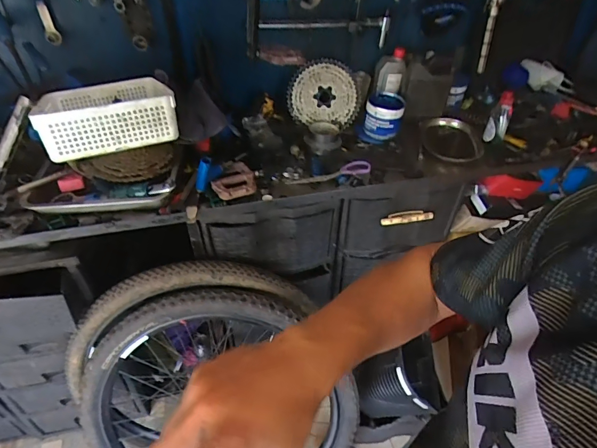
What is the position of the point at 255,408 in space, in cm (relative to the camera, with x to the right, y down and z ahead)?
(-2.8, 11.9, 25.6)

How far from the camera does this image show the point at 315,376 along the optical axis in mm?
292

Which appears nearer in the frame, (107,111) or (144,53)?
(107,111)

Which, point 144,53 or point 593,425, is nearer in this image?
point 593,425

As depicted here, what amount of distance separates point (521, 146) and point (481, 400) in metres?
0.958

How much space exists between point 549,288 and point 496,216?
3.503 ft

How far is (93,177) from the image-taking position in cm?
81.8

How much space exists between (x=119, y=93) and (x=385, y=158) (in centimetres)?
68.2

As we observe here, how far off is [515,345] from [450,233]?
105.0 centimetres

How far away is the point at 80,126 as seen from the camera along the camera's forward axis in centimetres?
69.2

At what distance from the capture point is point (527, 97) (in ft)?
3.607

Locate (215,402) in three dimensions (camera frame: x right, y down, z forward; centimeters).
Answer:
(-5.3, 11.5, 25.6)

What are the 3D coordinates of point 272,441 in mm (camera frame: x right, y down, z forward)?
(-17, 137, 250)

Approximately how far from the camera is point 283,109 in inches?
44.29

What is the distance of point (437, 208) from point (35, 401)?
4.301 ft

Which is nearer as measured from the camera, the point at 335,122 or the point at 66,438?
the point at 335,122

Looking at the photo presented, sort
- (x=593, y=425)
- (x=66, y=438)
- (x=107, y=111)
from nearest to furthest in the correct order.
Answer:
1. (x=593, y=425)
2. (x=107, y=111)
3. (x=66, y=438)

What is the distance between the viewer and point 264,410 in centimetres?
25.7

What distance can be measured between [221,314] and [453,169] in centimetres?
69.0

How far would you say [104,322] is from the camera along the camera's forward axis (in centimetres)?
95.6

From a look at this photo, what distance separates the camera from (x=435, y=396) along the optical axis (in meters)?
1.211

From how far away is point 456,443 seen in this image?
0.310m

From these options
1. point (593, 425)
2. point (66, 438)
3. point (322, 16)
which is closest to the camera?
point (593, 425)
